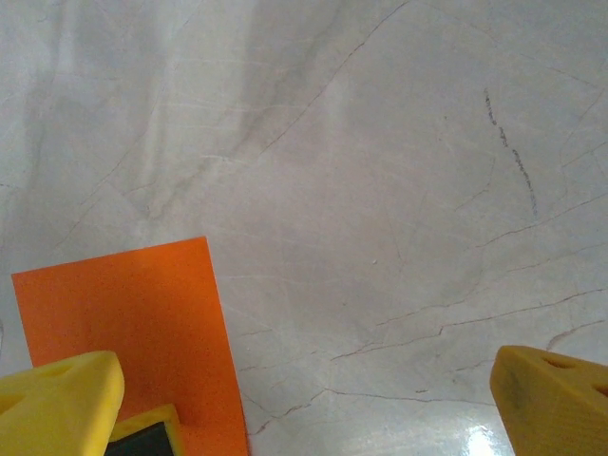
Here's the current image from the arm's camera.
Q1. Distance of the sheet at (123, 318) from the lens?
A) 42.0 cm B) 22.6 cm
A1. B) 22.6 cm

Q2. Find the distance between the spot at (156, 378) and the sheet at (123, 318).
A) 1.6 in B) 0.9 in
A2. A) 1.6 in

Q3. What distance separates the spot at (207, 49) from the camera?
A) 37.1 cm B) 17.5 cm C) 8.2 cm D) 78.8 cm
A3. B) 17.5 cm

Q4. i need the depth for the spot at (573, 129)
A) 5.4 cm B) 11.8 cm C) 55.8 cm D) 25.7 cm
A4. B) 11.8 cm

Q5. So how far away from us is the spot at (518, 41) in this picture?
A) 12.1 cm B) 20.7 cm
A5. A) 12.1 cm

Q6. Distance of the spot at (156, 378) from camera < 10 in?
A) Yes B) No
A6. A) Yes

